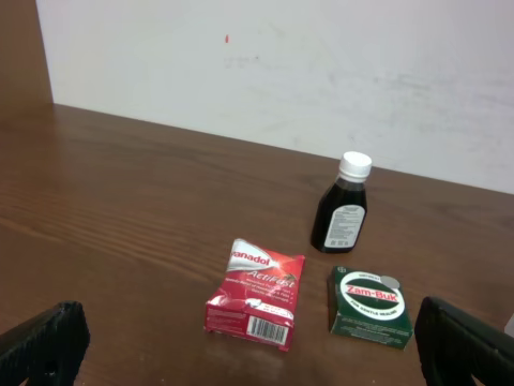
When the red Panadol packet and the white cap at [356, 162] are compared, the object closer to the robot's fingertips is the red Panadol packet.
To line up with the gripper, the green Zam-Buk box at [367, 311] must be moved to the left in this image.
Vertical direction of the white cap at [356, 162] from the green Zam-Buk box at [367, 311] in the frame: up
